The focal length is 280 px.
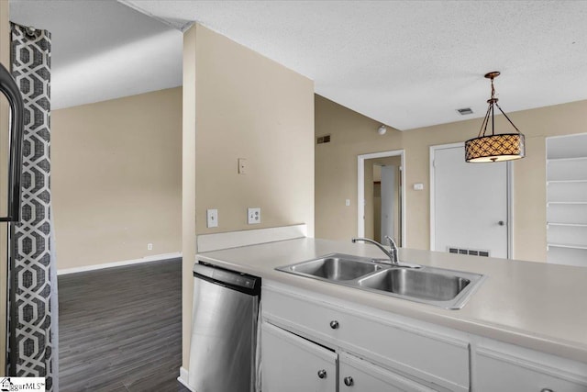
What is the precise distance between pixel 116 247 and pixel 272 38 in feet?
16.1

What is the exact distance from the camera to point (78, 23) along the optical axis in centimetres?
190

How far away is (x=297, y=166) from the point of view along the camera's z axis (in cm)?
251

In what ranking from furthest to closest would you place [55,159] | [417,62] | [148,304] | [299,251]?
1. [55,159]
2. [148,304]
3. [417,62]
4. [299,251]

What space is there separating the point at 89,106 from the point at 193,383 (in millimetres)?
4825

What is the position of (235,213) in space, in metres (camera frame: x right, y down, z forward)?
(-0.41, 0.12, 1.98)

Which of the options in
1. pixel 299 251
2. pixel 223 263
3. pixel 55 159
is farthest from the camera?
pixel 55 159

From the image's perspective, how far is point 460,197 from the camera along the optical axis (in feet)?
13.3

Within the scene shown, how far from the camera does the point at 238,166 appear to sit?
6.62 feet

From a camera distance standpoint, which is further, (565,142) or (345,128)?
(345,128)

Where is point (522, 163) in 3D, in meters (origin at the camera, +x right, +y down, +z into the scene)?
(2.87, -0.40, 3.57)

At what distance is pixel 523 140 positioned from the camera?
2082 millimetres

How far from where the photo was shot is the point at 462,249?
4.05m

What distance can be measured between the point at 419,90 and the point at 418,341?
8.69 ft

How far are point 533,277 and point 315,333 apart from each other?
0.98 meters

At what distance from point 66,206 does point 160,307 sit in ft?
9.28

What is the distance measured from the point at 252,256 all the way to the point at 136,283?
329 centimetres

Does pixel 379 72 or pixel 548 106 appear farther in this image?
pixel 548 106

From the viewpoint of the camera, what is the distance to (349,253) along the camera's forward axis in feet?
5.91

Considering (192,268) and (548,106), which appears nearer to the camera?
(192,268)

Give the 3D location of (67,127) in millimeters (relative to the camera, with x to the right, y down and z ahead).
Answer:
(-3631, -1105, 4566)

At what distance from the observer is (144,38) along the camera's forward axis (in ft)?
7.60

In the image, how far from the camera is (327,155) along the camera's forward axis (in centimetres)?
544
